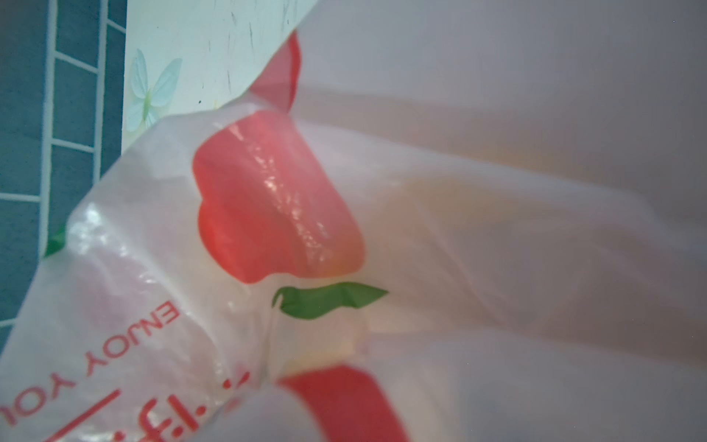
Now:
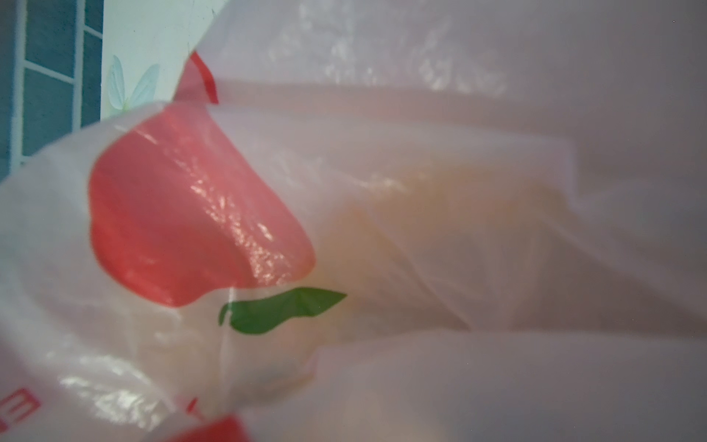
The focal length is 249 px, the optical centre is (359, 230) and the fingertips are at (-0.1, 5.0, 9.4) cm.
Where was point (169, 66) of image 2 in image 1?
[191, 61]
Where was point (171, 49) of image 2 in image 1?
[193, 45]
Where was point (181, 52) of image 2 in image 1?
[202, 49]
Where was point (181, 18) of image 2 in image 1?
[203, 19]
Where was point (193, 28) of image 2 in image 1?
[214, 28]
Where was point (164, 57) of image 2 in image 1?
[186, 52]
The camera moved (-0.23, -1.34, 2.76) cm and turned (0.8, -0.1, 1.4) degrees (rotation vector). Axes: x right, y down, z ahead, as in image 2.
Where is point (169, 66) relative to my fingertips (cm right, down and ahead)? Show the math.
Same point in image 1: (191, 61)
Lens distortion: small
Without the rotation = (191, 61) rotated by (-0.8, 0.1, -1.4) degrees = (189, 70)
Disparity in x = 189 - 169 = 20 px
Pixels from centre = 189 - 359 = -170 px
Depth = (focal length · move right - pixels from centre · move ahead) / disparity = (249 · (-0.23) - (-170) · 2.76) / 20 = (-57.27 - (-469.2)) / 20 = 411.93 / 20 = 20.6 cm
Right of the camera ≈ -15.8 cm
Down from the camera ≈ -12.8 cm
Offset = (right, down, depth) - fingertips = (-15.8, -12.8, 20.6) - (-0.1, 5.0, 9.4) = (-15.7, -17.8, 11.2) cm
Between the fingers? no
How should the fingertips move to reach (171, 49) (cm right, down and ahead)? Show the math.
Same point in image 1: (193, 45)
Lens distortion: small
Without the rotation = (193, 45) rotated by (-0.8, 0.1, -1.4) degrees = (191, 55)
Disparity in x = 191 - 171 = 20 px
Pixels from centre = 191 - 359 = -168 px
Depth = (focal length · move right - pixels from centre · move ahead) / disparity = (249 · (-0.23) - (-168) · 2.76) / 20 = (-57.27 - (-463.68)) / 20 = 406.41 / 20 = 20.3 cm
Right of the camera ≈ -15.3 cm
Down from the camera ≈ -13.8 cm
Offset = (right, down, depth) - fingertips = (-15.3, -13.8, 20.3) - (-0.1, 5.0, 9.4) = (-15.2, -18.8, 10.9) cm
Between the fingers? no
